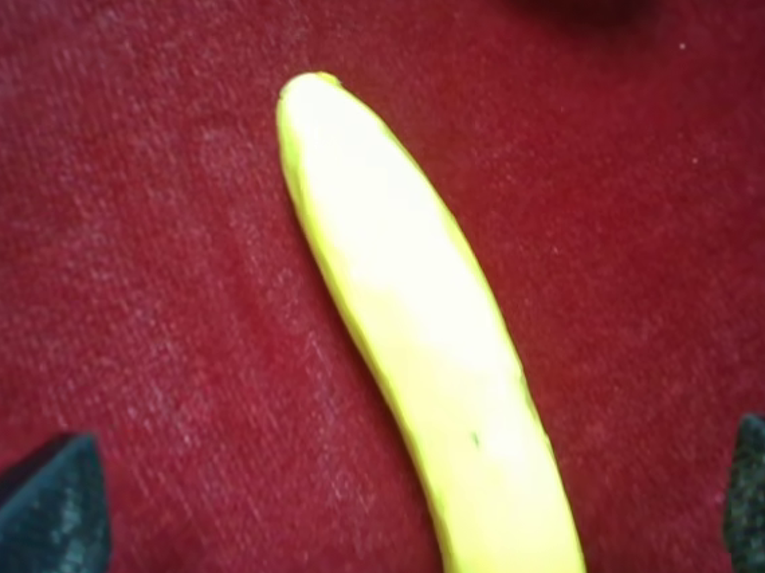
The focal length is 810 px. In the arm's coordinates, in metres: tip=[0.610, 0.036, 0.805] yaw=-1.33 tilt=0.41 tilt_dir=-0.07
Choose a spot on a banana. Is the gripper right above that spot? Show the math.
Banana: at (415, 341)
Spot straight below the gripper: (359, 399)
Offset right in the image ~ 0.008 m
Offset up in the image ~ 0.017 m
Image right, in the arm's axes = (cos(yaw), sin(yaw)) = (cos(-1.33), sin(-1.33)) = (0.238, -0.971)
Image up, in the arm's axes = (-sin(yaw), cos(yaw)) = (0.971, 0.238)
Move = offset right * image right + offset up * image up = 0.008 * (0.238, -0.971) + 0.017 * (0.971, 0.238) = (0.018, -0.004) m
Target = tip + move = (0.610, 0.036) + (0.018, -0.004) = (0.628, 0.032) m
Distance to move = sqrt(0.018**2 + (-0.004)**2) = 0.018 m
Lined up (within 0.02 m)? 0.018 < 0.02, so yes
